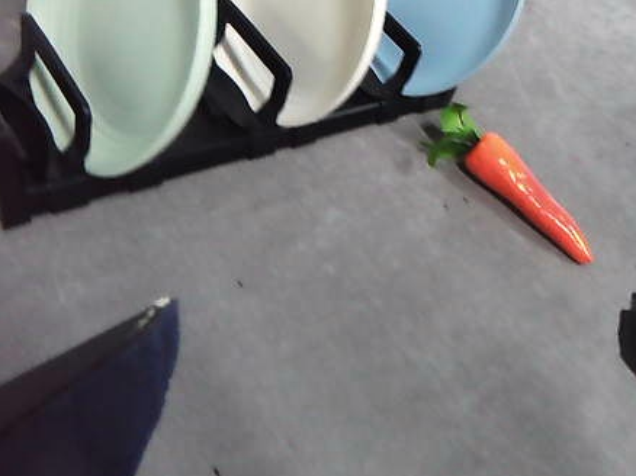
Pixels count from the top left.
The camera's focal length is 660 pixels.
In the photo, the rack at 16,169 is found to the left of the gripper.
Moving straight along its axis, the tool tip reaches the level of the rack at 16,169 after 259 mm.
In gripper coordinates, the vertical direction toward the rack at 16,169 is down.
